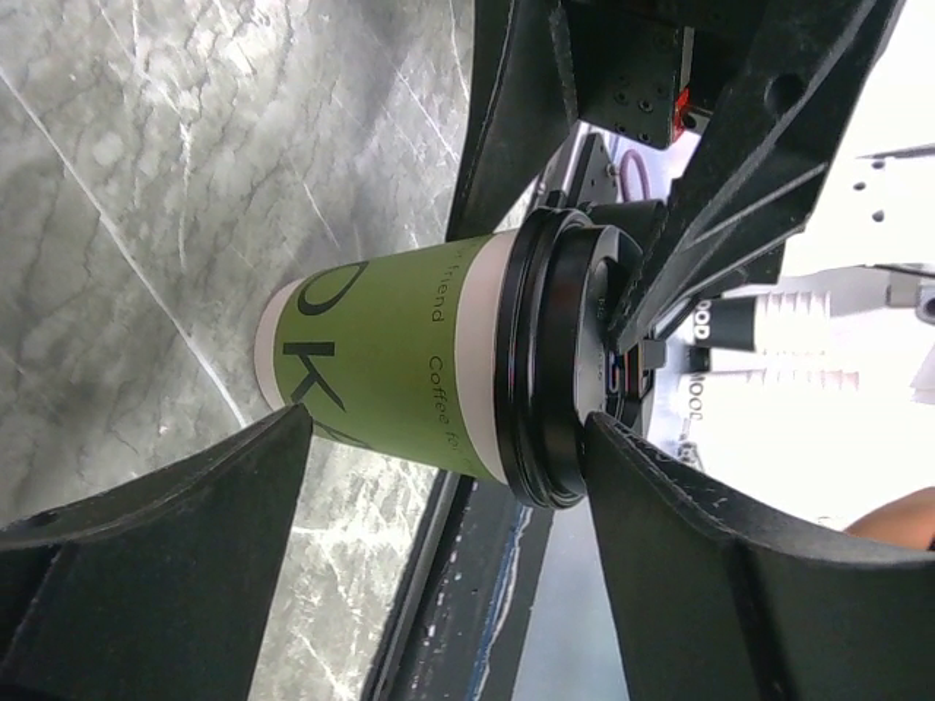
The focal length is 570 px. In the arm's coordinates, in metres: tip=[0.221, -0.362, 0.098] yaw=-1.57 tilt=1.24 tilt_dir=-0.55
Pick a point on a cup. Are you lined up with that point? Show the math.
Cup: at (459, 357)
Going straight down, the gripper lands at: (442, 422)
Gap right in the picture ≈ 0.001 m
Gap up in the picture ≈ 0.017 m
Picture right, in the arm's axes = (cos(yaw), sin(yaw)) = (cos(-1.57), sin(-1.57)) = (0.001, -1.000)
Picture up, in the arm's axes = (-sin(yaw), cos(yaw)) = (1.000, 0.001)
Move = gap right × picture right + gap up × picture up = 0.001 × (0.001, -1.000) + 0.017 × (1.000, 0.001) = (0.017, -0.001) m
Target = tip + move = (0.221, -0.362) + (0.017, -0.001) = (0.238, -0.363) m
Length of the move = √(0.017² + (-0.001)²) = 0.017 m
Lined up (within 0.02 m)? 0.017 < 0.02, so yes
